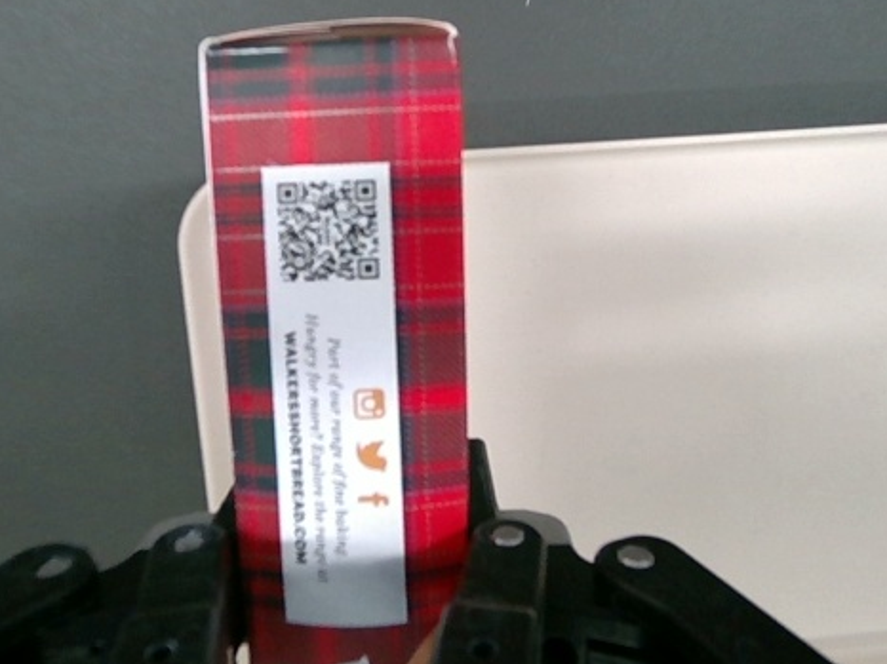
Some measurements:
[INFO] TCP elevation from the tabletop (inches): 6
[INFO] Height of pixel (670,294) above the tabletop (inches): 0
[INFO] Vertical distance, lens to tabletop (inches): 13
